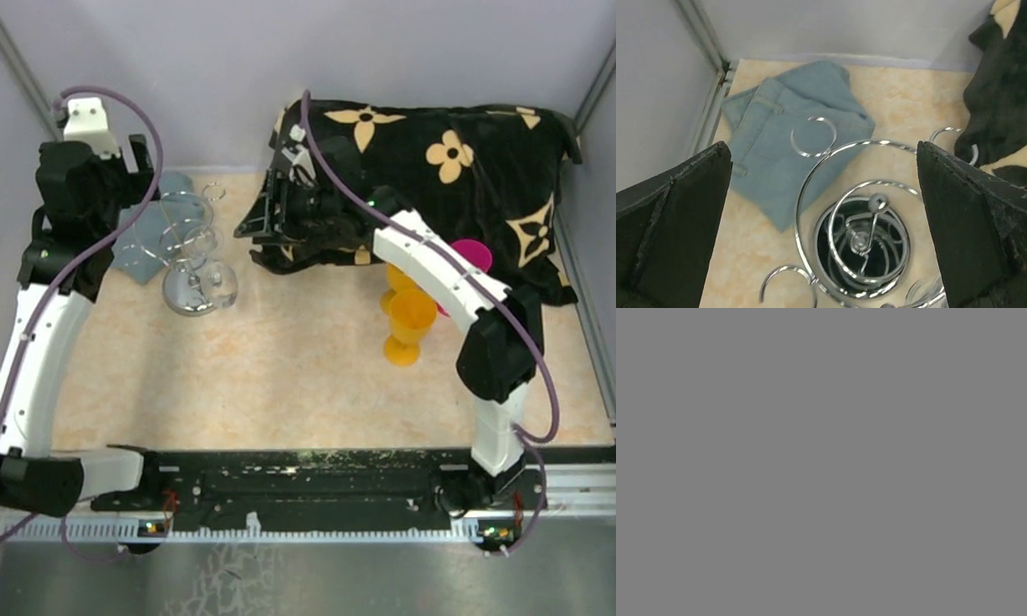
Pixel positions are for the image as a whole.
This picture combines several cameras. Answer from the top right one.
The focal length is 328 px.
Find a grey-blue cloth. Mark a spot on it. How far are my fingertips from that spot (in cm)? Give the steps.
Where the fingertips would meet: pixel (824, 149), depth: about 14.9 cm
Grey-blue cloth: pixel (777, 133), depth: about 56.1 cm
Forward = object depth - fingertip depth = 56.1 - 14.9 = 41.2 cm
Right of the fingertips: about -7.8 cm
Down from the fingertips: about 2.5 cm
Straight-line distance = sqrt(forward^2 + right^2 + down^2) = sqrt(41.2^2 + (-7.8)^2 + 2.5^2) = 42.0 cm
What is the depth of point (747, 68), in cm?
68.5
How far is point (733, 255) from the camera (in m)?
0.49
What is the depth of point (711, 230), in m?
0.12
